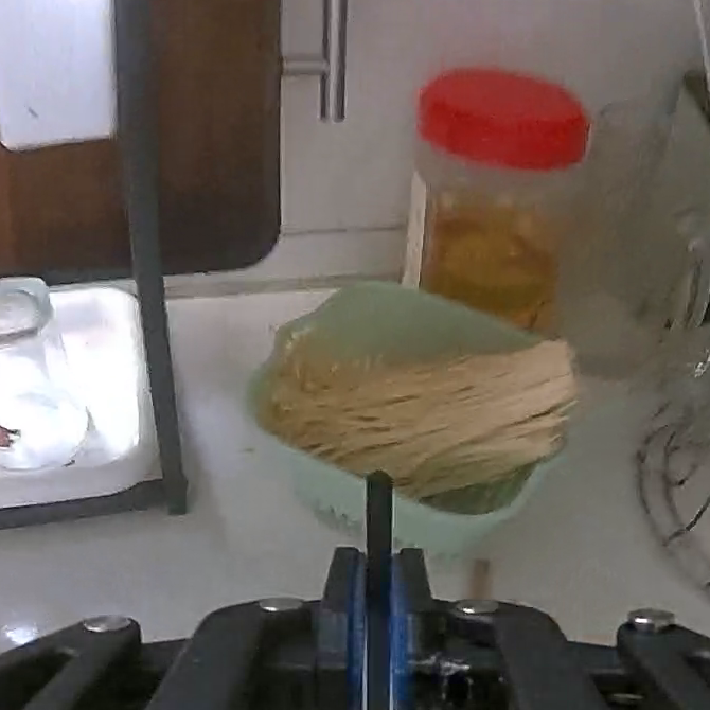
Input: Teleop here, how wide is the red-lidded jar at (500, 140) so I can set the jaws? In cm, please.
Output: 8.7 cm
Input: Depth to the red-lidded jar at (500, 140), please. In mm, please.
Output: 382 mm
